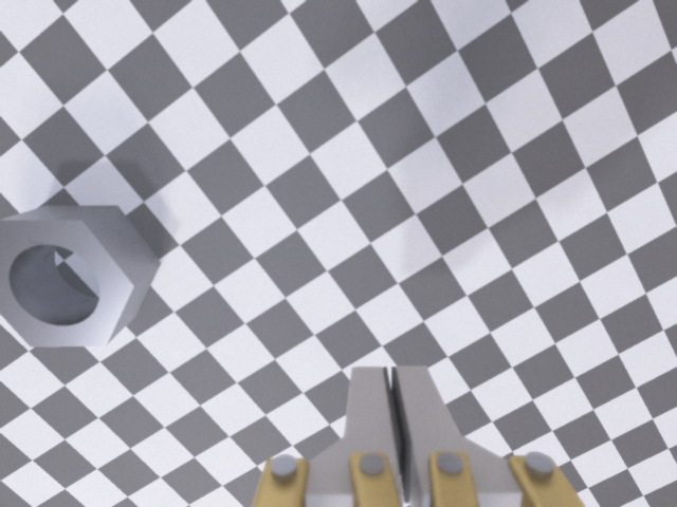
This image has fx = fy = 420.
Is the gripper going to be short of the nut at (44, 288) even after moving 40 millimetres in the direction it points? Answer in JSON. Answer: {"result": false}
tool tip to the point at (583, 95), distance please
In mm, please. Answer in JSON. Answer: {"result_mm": 104}
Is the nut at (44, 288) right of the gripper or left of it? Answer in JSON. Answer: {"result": "left"}
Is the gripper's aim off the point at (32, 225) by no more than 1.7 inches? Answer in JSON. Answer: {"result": false}
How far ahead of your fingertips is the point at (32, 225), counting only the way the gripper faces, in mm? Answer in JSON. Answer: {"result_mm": 16}
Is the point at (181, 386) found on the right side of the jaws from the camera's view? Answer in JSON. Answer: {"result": false}
